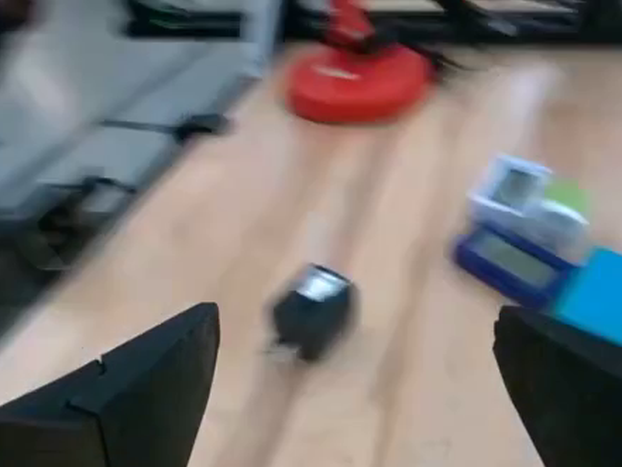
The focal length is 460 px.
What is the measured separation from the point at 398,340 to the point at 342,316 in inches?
1.32

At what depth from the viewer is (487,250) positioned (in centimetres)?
27.0

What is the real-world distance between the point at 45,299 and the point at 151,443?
26.8cm

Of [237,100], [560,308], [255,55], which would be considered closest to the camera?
[560,308]

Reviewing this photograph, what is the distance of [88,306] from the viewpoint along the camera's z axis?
28.8cm

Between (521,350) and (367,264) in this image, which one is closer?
(521,350)

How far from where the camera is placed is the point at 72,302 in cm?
29.1

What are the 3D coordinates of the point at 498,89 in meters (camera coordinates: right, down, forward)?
(0.184, -0.141, 0.452)

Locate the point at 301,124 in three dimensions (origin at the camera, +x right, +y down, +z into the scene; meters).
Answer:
(-0.009, -0.103, 0.438)

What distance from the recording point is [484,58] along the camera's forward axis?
20.14 inches

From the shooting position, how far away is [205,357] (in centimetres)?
9.6

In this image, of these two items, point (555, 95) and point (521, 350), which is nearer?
point (521, 350)

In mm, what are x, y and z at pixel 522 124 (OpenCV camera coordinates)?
(184, -94, 400)

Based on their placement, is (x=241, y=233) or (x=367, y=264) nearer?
(x=367, y=264)

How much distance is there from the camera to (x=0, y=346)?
0.883 feet

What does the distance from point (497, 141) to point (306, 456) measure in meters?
0.297

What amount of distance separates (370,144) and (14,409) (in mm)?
367

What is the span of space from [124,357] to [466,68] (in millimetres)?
500

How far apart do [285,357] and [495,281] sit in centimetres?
12.7

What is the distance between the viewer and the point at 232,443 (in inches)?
8.31

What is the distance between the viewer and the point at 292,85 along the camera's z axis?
457 millimetres

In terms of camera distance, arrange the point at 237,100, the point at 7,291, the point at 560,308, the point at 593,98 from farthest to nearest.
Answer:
the point at 237,100
the point at 593,98
the point at 7,291
the point at 560,308

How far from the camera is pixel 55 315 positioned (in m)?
0.284
